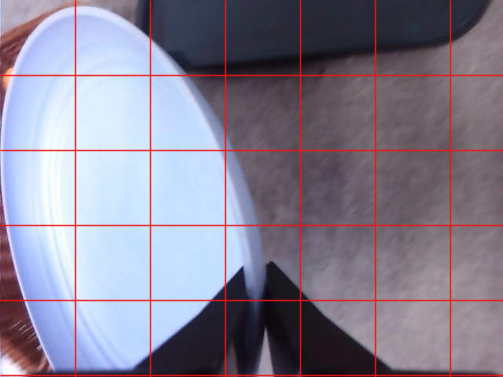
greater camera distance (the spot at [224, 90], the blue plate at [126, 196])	spot at [224, 90]
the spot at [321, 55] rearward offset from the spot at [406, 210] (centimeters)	3.0
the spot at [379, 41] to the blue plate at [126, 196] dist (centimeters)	15.2
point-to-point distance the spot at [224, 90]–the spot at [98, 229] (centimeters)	12.8
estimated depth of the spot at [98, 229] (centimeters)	19.8
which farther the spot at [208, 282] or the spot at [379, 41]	spot at [379, 41]
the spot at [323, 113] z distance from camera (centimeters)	21.0
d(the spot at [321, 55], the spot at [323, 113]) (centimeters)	3.4
